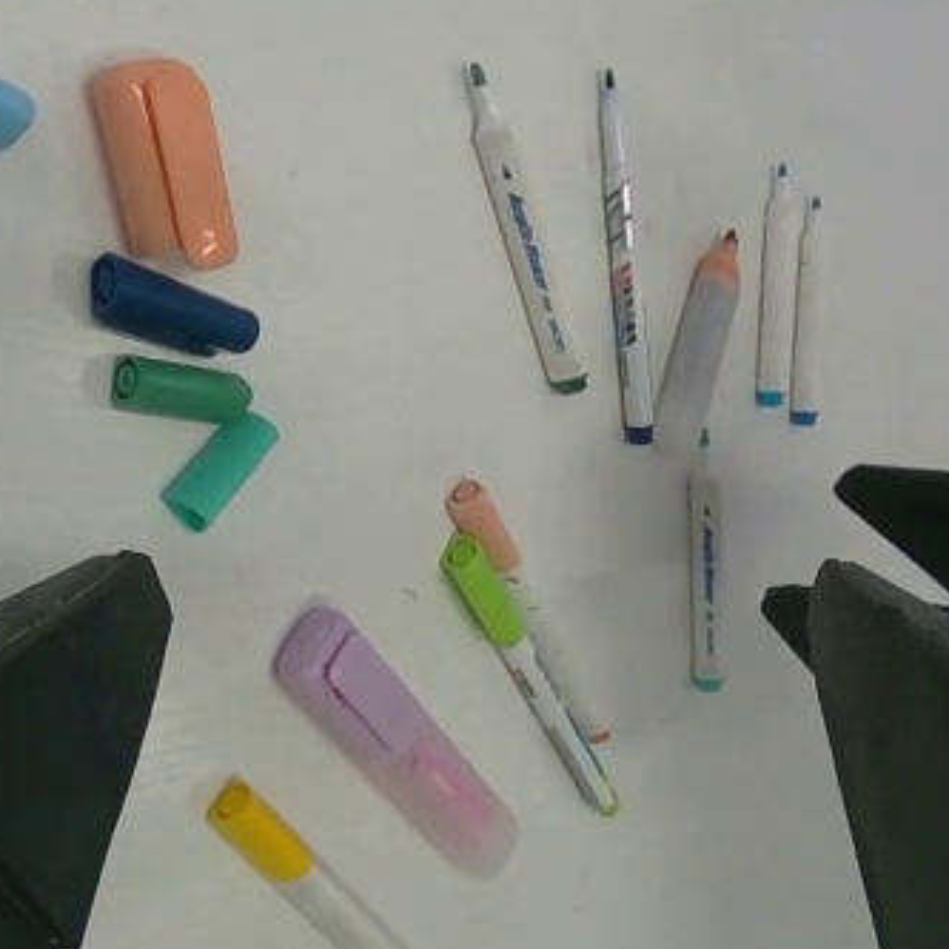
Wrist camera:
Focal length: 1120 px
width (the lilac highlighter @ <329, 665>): 24 millimetres.
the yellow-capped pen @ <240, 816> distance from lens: 271 millimetres.
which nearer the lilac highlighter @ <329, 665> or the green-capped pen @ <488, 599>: The lilac highlighter.
